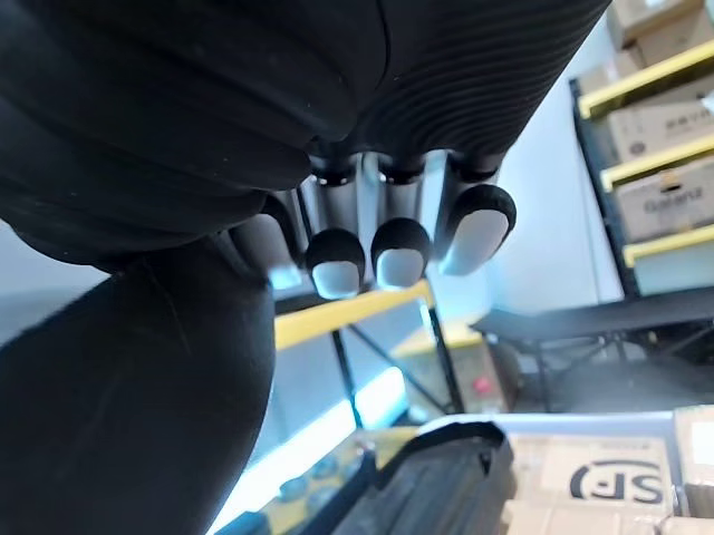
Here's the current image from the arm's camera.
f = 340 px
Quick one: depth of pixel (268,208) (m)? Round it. 0.09 metres
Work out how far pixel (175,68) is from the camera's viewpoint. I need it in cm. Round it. 5 centimetres
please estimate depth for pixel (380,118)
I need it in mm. 78 millimetres
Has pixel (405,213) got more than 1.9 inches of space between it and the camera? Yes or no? yes
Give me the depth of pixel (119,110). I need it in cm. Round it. 5 centimetres
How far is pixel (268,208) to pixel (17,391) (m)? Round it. 0.07 metres
